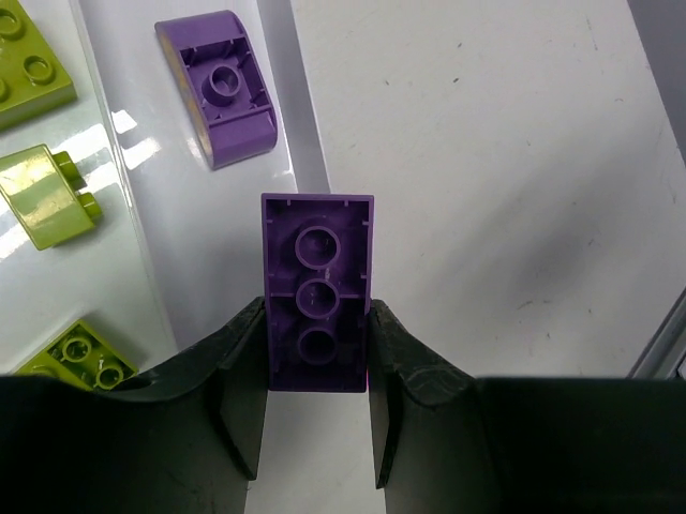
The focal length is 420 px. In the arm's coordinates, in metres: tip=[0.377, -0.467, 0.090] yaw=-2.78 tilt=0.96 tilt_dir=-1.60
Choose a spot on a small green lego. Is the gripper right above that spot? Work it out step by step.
Small green lego: pixel (79, 358)
Spot straight below the gripper: (319, 308)
Error right in the image ≈ -0.076 m
Error up in the image ≈ -0.020 m
Image right, in the arm's axes = (cos(yaw), sin(yaw)) = (cos(-2.78), sin(-2.78)) = (-0.935, -0.354)
Image up, in the arm's axes = (-sin(yaw), cos(yaw)) = (0.354, -0.935)
Move = error right × image right + error up × image up = -0.076 × (-0.935, -0.354) + (-0.020) × (0.354, -0.935) = (0.064, 0.046) m
New position = tip + move = (0.377, -0.467) + (0.064, 0.046) = (0.441, -0.421) m
Length of the move = √(0.064² + 0.046²) = 0.079 m
Lined up (within 0.02 m)? 0.079 ≥ 0.02, so no
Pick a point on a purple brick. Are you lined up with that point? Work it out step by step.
Purple brick: pixel (315, 235)
Spot straight below the gripper: (319, 308)
Error right in the image ≈ -0.010 m
Error up in the image ≈ 0.025 m
Image right, in the arm's axes = (cos(yaw), sin(yaw)) = (cos(-2.78), sin(-2.78)) = (-0.935, -0.354)
Image up, in the arm's axes = (-sin(yaw), cos(yaw)) = (0.354, -0.935)
Move = error right × image right + error up × image up = -0.010 × (-0.935, -0.354) + 0.025 × (0.354, -0.935) = (0.018, -0.020) m
New position = tip + move = (0.377, -0.467) + (0.018, -0.020) = (0.395, -0.487) m
Length of the move = √(0.018² + (-0.020)²) = 0.027 m
Lined up (within 0.02 m)? 0.027 ≥ 0.02, so no
